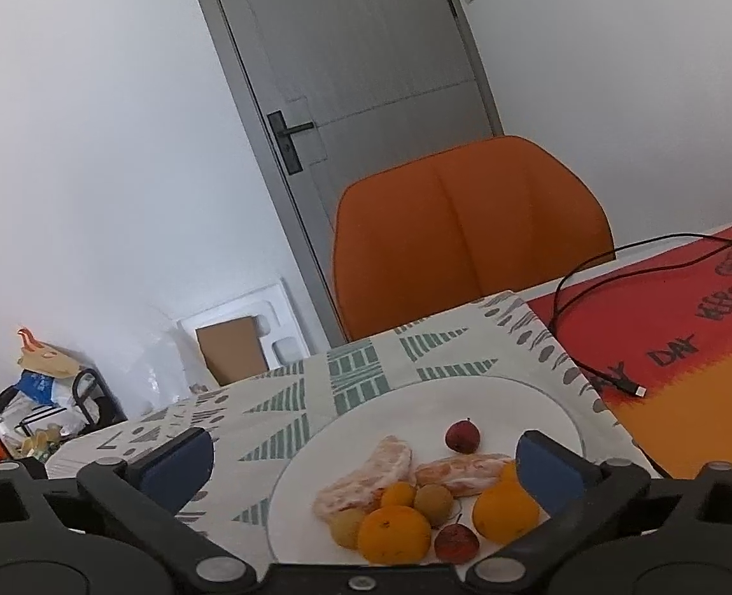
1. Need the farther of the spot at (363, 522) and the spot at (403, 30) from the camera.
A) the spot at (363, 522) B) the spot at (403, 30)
B
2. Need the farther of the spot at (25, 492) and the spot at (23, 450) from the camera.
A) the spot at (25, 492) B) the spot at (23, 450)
B
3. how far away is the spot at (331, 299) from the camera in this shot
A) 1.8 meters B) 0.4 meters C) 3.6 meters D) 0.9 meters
A
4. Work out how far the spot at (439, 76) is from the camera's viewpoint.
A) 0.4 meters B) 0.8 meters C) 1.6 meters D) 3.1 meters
C
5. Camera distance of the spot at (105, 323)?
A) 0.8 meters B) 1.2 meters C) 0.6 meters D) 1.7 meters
D
